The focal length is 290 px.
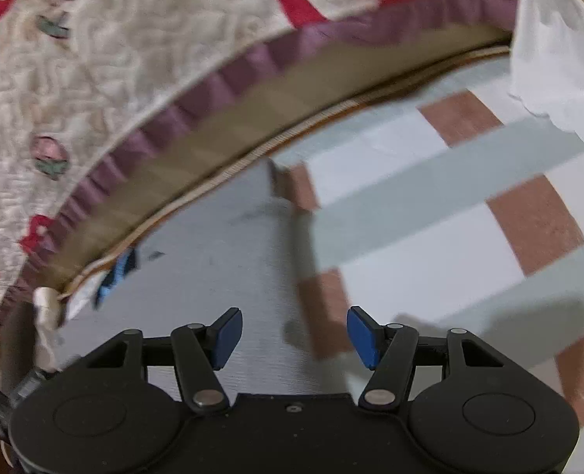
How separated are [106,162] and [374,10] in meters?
0.340

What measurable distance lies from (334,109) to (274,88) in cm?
7.2

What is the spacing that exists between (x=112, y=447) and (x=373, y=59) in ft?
1.023

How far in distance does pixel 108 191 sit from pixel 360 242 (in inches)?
13.80

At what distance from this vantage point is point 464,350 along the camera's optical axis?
76 millimetres

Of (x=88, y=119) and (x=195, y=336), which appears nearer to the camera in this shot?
(x=195, y=336)

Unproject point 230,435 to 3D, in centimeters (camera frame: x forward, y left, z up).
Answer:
(4.5, 1.2, -3.8)

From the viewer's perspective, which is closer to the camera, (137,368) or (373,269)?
(137,368)

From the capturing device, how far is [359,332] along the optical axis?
11.0 centimetres

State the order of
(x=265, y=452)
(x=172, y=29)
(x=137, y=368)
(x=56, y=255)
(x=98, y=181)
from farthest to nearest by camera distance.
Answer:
1. (x=56, y=255)
2. (x=98, y=181)
3. (x=172, y=29)
4. (x=137, y=368)
5. (x=265, y=452)

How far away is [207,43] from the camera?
0.203m

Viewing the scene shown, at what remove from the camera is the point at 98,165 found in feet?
0.999

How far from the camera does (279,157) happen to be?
317mm

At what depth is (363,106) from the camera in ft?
0.908

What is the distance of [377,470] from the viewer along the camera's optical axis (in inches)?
1.40

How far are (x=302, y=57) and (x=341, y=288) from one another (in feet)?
0.672

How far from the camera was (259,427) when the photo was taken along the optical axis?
4.8cm

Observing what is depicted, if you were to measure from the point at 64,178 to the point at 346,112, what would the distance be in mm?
377

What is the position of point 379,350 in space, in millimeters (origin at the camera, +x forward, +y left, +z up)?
(92, -30, -39)

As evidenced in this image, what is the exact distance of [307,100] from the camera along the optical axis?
0.917 feet

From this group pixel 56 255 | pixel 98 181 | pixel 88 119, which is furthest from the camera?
pixel 56 255

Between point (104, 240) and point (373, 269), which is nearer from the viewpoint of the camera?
point (373, 269)

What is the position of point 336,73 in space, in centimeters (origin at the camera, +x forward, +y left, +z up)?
(25.0, -4.2, 16.0)
